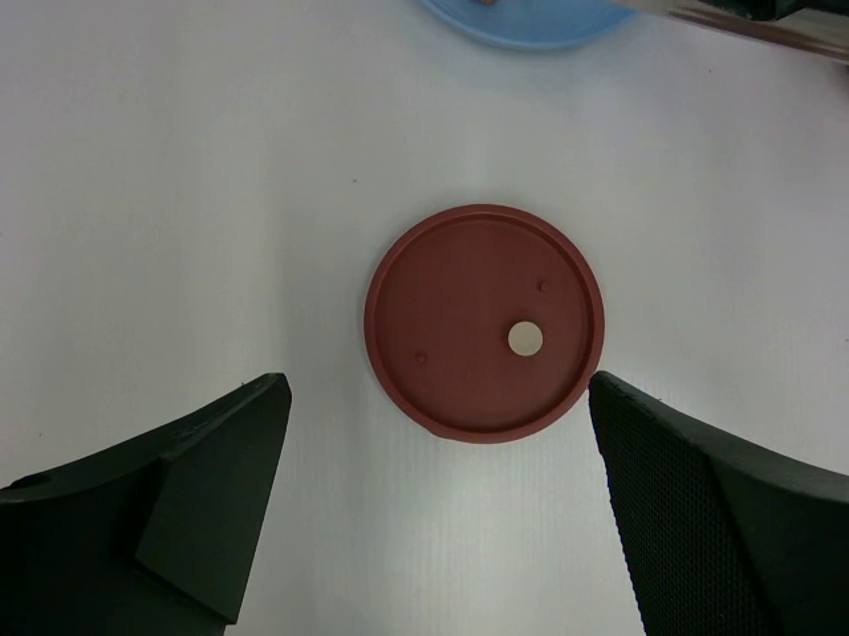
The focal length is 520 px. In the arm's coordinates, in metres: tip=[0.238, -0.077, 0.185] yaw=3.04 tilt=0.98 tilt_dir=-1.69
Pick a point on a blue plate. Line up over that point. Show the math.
Blue plate: at (528, 25)
Where the gripper would land: (428, 381)
Offset right in the picture: about 0.064 m
Offset up in the picture: about 0.230 m
Picture right, in the arm's axes = (cos(yaw), sin(yaw)) = (cos(3.04), sin(3.04)) = (-0.995, 0.101)
Picture up, in the arm's axes = (-sin(yaw), cos(yaw)) = (-0.101, -0.995)
Move = offset right * picture right + offset up * picture up = 0.064 * (-0.995, 0.101) + 0.230 * (-0.101, -0.995) = (-0.087, -0.222) m
Goal = tip + move = (0.238, -0.077) + (-0.087, -0.222) = (0.151, -0.299) m
Length of the move = sqrt((-0.087)^2 + (-0.222)^2) = 0.238 m
Already lined up (within 0.02 m)? 0.238 >= 0.02, so no
